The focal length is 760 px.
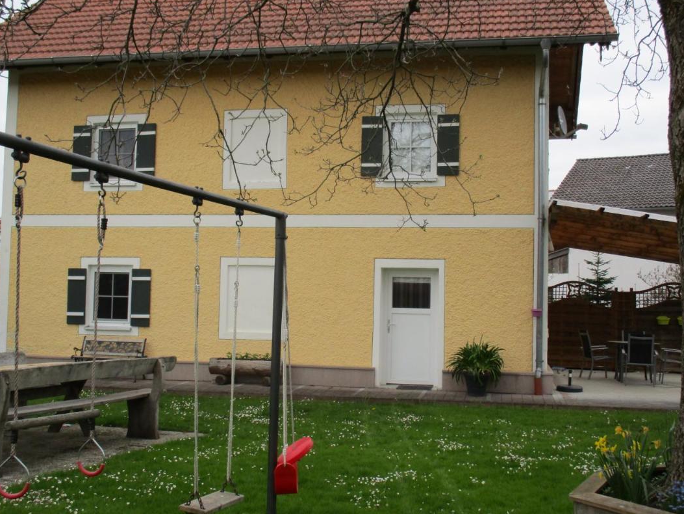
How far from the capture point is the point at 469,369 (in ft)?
38.3

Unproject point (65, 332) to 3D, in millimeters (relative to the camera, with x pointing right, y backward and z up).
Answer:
(-4941, -13533, -1351)

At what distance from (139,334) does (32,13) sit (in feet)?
27.9

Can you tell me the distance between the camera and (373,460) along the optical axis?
6975mm

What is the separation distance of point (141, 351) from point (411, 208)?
5233 millimetres

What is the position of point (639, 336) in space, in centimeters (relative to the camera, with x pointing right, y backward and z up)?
(555, -1433, -148)

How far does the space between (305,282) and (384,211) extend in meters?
1.79

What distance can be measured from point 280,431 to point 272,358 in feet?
10.4

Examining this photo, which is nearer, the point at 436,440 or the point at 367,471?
the point at 367,471

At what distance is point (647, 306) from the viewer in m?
15.9

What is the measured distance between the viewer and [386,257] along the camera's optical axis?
493 inches

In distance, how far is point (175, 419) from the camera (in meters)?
9.28

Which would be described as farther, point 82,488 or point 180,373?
point 180,373

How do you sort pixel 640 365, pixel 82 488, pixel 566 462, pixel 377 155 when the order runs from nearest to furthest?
pixel 82 488 → pixel 566 462 → pixel 377 155 → pixel 640 365

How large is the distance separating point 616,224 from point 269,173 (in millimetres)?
5974

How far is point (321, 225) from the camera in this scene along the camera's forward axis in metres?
12.8

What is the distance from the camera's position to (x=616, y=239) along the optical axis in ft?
48.5

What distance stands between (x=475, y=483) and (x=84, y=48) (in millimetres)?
10464

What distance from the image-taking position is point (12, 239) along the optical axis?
13.9m

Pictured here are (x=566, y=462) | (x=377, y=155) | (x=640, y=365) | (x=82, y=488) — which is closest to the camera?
(x=82, y=488)

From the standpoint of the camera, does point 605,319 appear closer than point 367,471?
No

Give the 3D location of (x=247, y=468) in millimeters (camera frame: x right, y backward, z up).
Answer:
(-822, -6658, -1844)

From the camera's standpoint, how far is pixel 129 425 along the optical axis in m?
8.09
